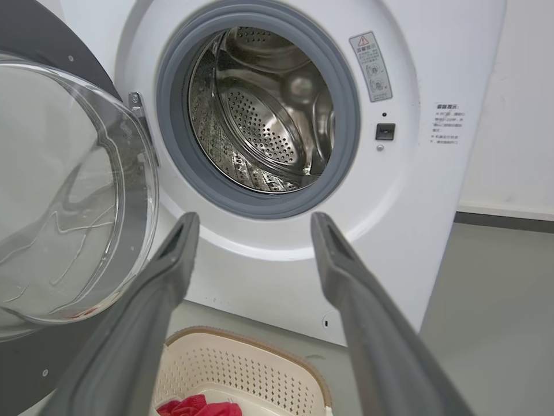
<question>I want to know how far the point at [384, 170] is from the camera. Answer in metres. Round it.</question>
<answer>Approx. 0.41 meters</answer>
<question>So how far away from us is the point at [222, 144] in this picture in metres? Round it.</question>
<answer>Approx. 0.81 meters</answer>
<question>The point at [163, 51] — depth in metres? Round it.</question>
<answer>Approx. 0.43 meters</answer>
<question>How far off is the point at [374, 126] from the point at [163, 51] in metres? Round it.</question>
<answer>Approx. 0.34 meters</answer>
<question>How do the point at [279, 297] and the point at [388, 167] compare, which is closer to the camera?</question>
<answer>The point at [388, 167]</answer>
